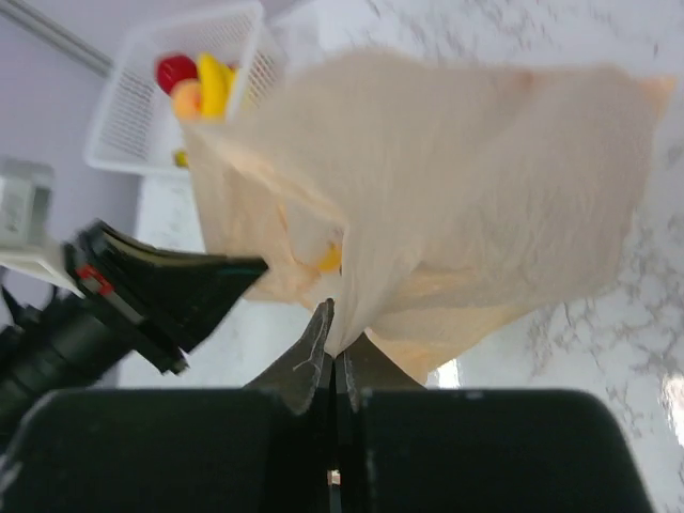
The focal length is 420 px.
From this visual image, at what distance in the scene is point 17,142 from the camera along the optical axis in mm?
684

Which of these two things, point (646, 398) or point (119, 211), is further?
point (119, 211)

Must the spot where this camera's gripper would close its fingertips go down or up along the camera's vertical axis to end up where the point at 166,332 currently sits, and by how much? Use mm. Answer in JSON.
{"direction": "down", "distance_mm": 28}

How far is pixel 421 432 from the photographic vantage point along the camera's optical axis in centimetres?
3.2

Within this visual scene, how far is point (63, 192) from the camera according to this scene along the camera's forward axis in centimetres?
73.4

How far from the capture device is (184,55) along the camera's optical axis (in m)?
0.716

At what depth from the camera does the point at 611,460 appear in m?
0.030

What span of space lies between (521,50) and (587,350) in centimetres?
32.8

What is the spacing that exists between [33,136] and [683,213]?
0.906m

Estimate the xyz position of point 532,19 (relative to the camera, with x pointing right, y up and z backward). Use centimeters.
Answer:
(21.6, 26.7, -46.4)

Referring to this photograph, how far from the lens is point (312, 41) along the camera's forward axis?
643 millimetres

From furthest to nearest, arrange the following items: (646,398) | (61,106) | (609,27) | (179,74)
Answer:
(61,106)
(179,74)
(609,27)
(646,398)

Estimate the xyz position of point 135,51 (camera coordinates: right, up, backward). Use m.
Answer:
(-0.367, 0.369, -0.741)

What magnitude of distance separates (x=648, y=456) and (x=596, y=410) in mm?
399

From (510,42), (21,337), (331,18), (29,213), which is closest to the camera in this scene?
(29,213)

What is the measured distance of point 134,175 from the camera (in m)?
0.860

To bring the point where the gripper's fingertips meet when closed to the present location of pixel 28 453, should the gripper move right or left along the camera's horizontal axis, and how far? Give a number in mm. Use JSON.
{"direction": "left", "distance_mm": 21}

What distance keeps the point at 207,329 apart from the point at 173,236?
466mm

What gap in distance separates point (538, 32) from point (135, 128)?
67.9 cm

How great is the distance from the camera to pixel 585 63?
0.426 meters

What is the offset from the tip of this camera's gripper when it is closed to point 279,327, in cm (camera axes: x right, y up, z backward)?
(-7.7, -7.1, -39.8)

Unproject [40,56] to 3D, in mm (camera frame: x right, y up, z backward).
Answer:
(-532, 357, -733)

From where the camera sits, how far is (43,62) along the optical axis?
2.418 feet

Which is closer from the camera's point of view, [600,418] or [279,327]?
[600,418]

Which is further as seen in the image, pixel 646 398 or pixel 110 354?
pixel 646 398

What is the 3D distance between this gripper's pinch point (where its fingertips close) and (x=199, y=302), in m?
0.165

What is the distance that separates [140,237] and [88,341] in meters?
0.559
